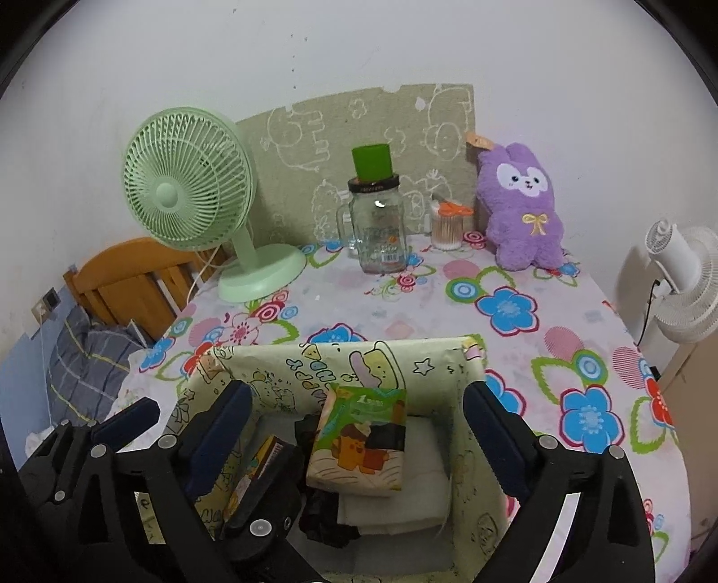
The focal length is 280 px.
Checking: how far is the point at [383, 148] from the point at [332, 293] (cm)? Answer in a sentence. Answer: Between the point at [383, 148] and the point at [332, 293], the distance is 21.3 cm.
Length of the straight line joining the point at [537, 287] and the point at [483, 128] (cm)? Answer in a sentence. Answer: Going straight from the point at [537, 287] to the point at [483, 128] covers 28.4 cm.
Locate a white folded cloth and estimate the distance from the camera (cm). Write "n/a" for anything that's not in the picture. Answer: [426, 467], 15.2 cm
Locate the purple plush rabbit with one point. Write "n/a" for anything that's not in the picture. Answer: [521, 206]
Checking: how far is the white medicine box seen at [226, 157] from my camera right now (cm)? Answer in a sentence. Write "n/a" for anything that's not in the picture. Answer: n/a
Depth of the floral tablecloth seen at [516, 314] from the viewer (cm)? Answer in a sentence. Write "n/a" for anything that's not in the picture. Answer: The floral tablecloth seen at [516, 314] has a depth from the camera of 29.4 cm.
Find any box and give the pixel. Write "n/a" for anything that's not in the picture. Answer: [467, 462]
